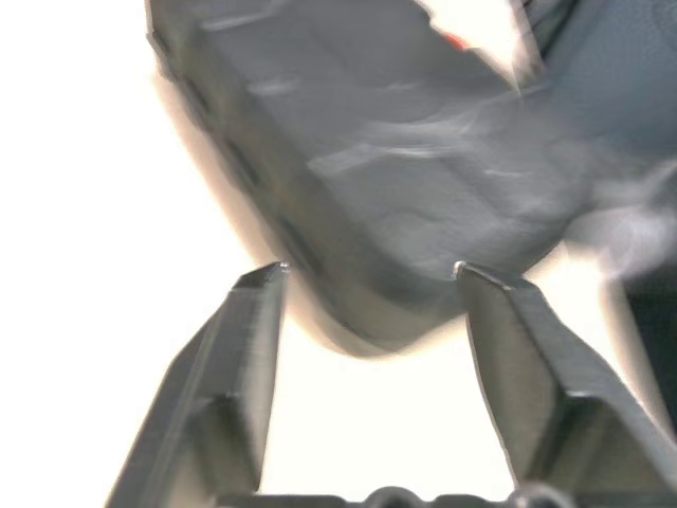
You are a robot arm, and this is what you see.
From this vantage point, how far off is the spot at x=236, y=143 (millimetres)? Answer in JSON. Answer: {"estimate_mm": 178}
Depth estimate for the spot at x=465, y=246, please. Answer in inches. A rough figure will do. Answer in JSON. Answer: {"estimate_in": 6}
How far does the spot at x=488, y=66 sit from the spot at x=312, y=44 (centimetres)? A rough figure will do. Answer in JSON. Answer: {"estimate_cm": 10}
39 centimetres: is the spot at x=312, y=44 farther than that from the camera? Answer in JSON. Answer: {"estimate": false}
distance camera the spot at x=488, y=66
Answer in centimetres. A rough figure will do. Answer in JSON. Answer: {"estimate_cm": 22}
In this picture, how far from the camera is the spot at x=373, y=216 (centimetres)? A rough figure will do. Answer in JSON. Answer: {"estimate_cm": 14}
